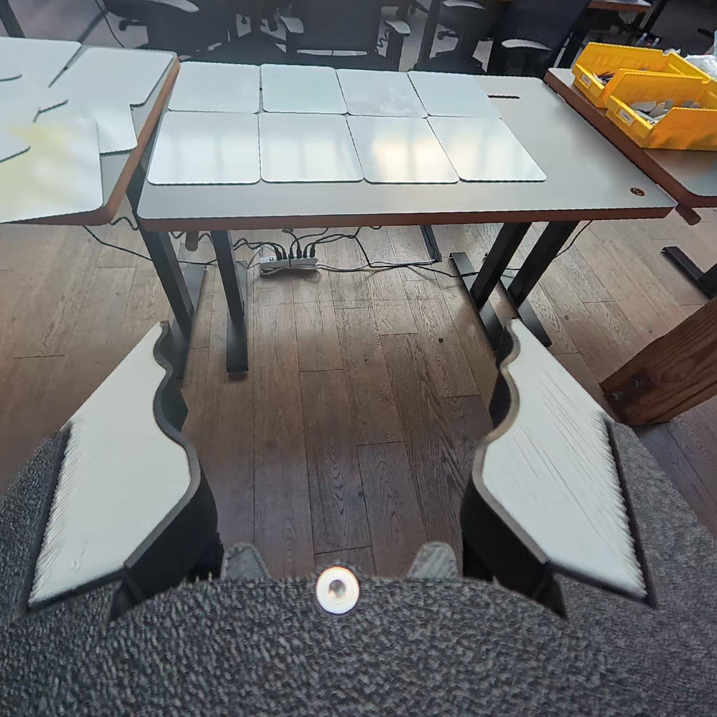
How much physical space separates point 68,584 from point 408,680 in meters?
0.050

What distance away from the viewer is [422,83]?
1.174 meters

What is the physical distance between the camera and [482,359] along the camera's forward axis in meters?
1.517

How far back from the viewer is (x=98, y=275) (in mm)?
1506

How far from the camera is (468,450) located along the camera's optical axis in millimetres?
1294

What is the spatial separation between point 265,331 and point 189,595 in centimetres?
145.8

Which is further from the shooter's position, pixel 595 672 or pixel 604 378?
pixel 604 378

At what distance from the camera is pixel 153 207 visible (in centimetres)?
70.1

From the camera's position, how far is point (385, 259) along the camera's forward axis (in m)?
1.786

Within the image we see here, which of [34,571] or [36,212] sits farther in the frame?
[36,212]

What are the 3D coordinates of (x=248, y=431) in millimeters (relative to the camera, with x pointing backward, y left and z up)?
(-1229, 369, -237)

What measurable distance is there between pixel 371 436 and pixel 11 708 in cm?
125.2

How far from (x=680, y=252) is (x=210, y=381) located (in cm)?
241.8

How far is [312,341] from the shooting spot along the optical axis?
57.59 inches

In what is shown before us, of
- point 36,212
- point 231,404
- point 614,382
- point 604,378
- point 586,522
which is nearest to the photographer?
point 586,522

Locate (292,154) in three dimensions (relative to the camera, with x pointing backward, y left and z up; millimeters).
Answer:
(-857, 158, 480)

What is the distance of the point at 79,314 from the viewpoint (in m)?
1.391
